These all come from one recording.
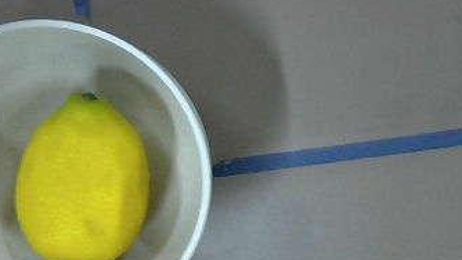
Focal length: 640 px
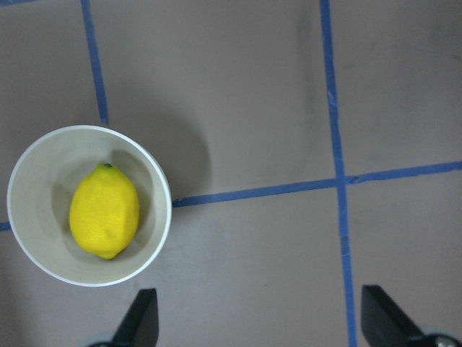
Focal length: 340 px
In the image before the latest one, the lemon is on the left.
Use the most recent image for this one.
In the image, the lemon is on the left.
